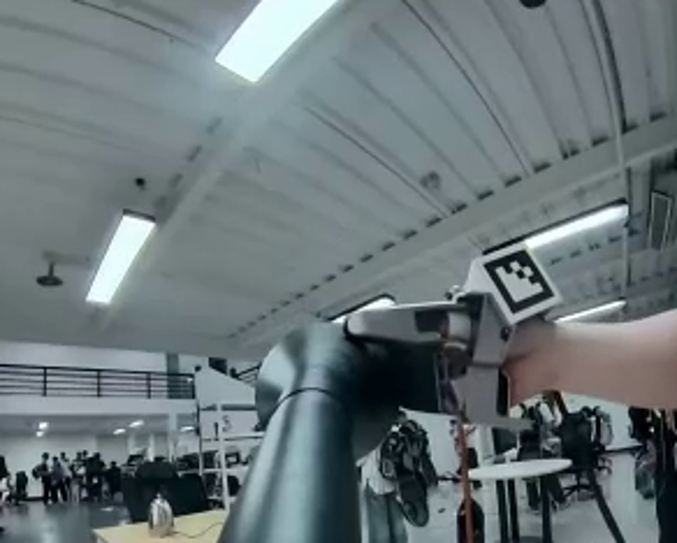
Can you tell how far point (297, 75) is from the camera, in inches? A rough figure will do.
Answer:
Roughly 63 in
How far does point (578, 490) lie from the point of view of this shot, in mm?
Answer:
Roughly 4165 mm
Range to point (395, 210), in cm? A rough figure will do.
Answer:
Roughly 298 cm
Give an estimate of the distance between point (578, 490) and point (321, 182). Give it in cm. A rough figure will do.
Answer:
Roughly 547 cm
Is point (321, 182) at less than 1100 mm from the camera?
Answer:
No
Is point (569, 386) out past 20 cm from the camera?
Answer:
Yes
